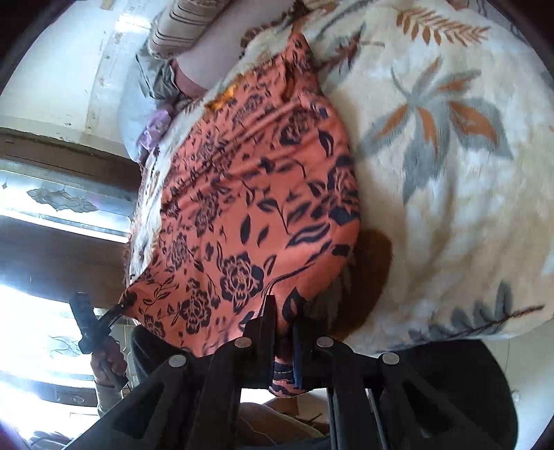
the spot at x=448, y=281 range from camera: 10.5 centimeters.
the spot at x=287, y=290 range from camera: 11.7 centimeters.
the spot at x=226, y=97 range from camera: 38.0 centimeters.
